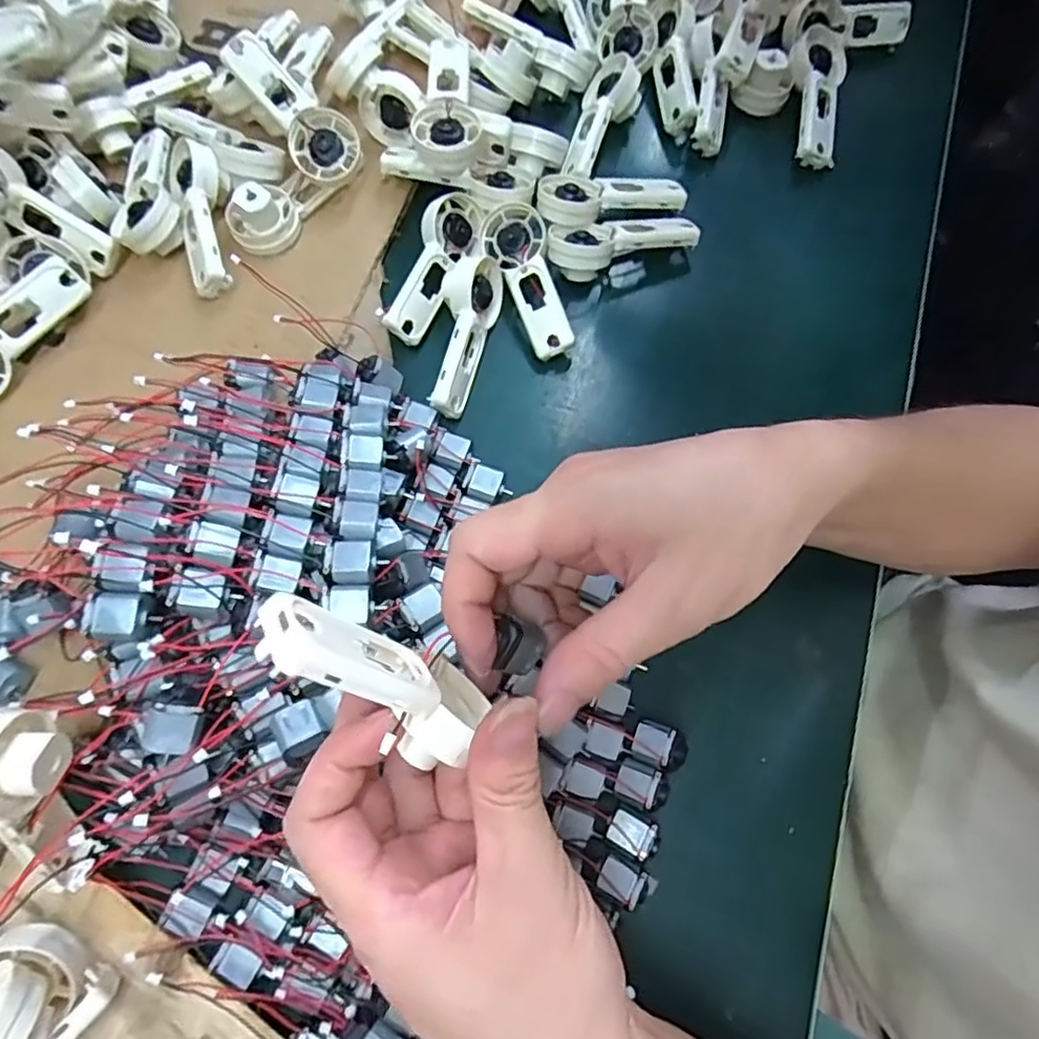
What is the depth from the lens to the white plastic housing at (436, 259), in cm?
37.6
